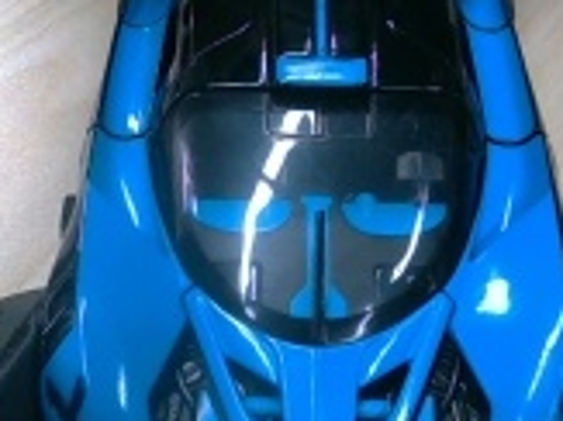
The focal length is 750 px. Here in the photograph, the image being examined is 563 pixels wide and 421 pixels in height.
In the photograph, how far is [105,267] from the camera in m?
0.082

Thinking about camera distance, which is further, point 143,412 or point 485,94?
point 485,94

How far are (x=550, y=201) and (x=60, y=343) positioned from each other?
5.8 centimetres

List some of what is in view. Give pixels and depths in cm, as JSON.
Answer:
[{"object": "blue toy car", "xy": [316, 305], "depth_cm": 8.1}]

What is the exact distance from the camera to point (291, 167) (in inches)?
3.43

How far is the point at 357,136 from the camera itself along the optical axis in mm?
89

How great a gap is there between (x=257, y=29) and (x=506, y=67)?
3.3 centimetres

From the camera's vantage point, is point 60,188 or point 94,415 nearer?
point 94,415

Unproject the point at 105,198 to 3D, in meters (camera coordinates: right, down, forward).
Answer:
(-0.021, -0.001, 0.087)

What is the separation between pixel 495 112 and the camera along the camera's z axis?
9.7 cm

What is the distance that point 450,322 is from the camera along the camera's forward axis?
81mm

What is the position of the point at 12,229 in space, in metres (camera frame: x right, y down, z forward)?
(-0.045, 0.003, 0.123)

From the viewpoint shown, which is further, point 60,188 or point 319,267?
point 60,188

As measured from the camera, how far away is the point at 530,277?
8.3 cm

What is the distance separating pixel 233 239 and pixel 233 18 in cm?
2.9

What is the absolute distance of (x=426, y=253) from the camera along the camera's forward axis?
8.4 cm

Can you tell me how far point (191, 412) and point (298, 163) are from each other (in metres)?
0.031

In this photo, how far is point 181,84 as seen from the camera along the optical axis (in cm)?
9.2
